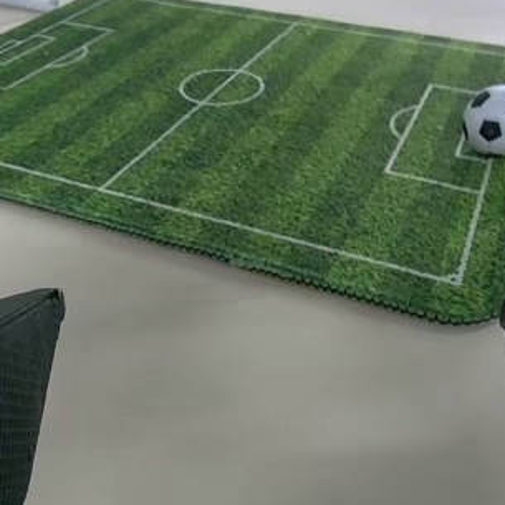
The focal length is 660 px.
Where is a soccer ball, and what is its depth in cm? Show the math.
Location: (500, 121)
Opposite edges: (500, 85), (500, 156)
Span in pixels = 156 - 85 = 71 px
Physical span ≈ 2.2 cm
Depth = focal length · physical span / span in pixels = 660 · 2.2 / 71 = 20.5 cm
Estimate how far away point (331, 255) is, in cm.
16.9
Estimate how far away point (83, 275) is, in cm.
16.5
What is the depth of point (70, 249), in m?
0.174
